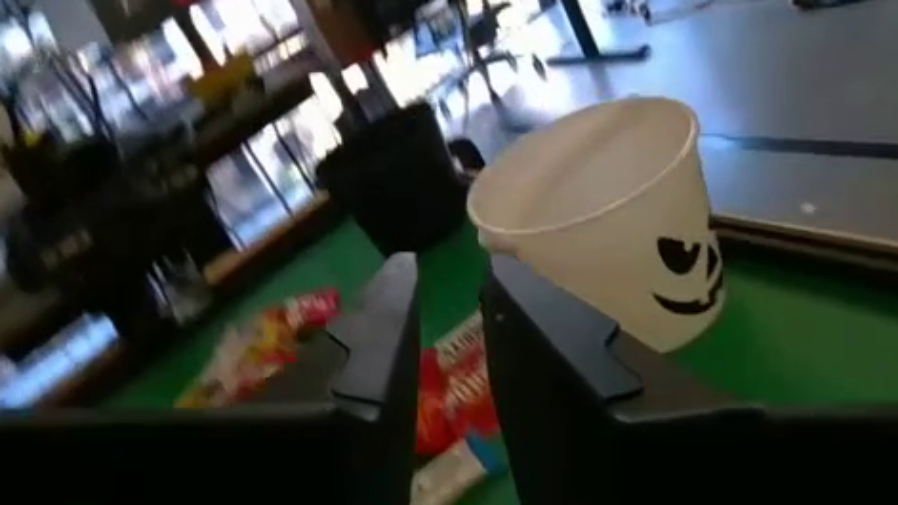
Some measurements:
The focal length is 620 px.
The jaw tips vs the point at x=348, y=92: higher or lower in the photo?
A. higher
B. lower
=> B
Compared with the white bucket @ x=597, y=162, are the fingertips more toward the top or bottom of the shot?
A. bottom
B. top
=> A
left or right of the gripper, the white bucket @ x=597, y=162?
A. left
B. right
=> B
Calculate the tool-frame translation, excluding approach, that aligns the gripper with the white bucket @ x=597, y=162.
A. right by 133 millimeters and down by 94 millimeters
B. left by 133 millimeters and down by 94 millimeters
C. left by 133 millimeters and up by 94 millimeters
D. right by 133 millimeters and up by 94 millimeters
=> A
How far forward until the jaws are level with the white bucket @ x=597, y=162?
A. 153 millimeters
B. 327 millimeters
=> B
